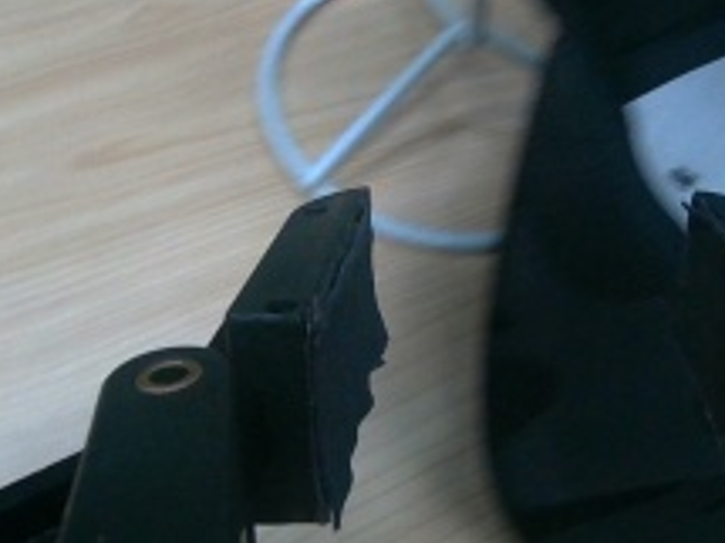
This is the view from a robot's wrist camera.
**Question:** As seen in the photo, which lies farther from the camera: point (618, 311) or point (220, 35)?
**Answer:** point (220, 35)

**Question:** How far away from the viewer does point (399, 541) sit?
**Answer:** ~201 mm

**Question:** Which lies at a shorter distance from the camera: point (11, 382) or point (274, 82)?
**Answer:** point (11, 382)

**Question:** Straight-line distance, point (399, 541) to point (274, 82)?
**Answer:** ~167 mm

**Question:** How far is point (318, 180) from where the picture was taken?
**Answer:** ~255 mm

